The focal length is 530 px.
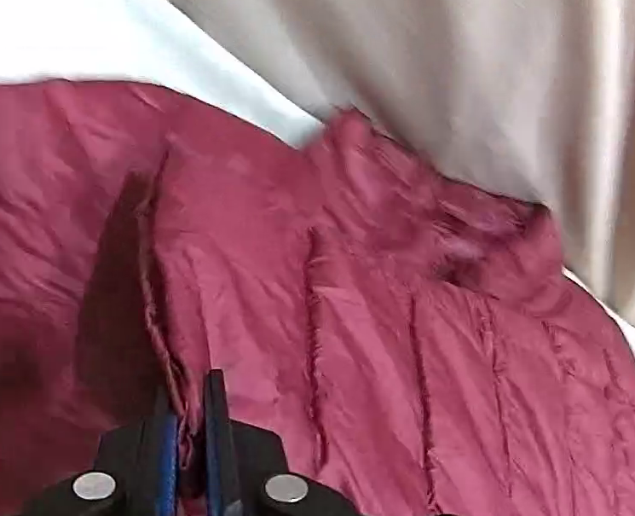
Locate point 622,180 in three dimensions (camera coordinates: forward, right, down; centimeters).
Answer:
(32.5, 21.8, -5.1)

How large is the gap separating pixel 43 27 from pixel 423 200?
0.24 meters

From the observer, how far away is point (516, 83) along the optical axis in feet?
0.91

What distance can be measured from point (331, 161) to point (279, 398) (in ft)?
0.56

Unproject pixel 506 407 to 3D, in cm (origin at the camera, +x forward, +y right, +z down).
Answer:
(21.0, 8.3, 6.2)

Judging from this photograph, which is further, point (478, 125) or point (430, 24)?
point (478, 125)

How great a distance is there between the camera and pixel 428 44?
268 mm

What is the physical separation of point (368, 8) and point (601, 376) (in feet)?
0.79

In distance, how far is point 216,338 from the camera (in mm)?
149

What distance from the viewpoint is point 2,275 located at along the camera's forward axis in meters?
0.16

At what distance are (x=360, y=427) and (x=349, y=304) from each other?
46mm

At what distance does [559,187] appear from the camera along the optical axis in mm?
340

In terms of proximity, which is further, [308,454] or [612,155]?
[612,155]

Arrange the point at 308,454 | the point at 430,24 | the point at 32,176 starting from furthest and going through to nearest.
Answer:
the point at 430,24, the point at 32,176, the point at 308,454

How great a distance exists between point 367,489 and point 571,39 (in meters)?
0.24

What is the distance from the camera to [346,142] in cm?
30.1

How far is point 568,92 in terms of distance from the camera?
0.28 m

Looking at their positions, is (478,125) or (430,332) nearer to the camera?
(430,332)

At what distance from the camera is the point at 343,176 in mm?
295

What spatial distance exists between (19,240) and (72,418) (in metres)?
0.07

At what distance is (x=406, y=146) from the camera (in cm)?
33.6

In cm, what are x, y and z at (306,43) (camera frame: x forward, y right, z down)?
(28.2, -0.2, -12.0)

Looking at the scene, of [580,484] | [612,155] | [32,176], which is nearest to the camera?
[32,176]
